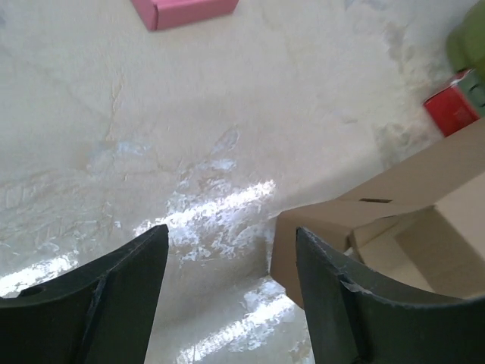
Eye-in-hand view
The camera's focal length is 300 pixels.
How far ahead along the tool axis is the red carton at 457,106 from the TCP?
Looking down the gripper's axis, the fingertips are behind the red carton at 457,106 by 19.0 centimeters.
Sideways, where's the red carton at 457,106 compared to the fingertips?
The side offset from the fingertips to the red carton at 457,106 works out to 23.6 centimeters right.
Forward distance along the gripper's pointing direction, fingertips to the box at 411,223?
Along the tool axis, the box at 411,223 sits beyond the tool tip by 1.9 centimeters.
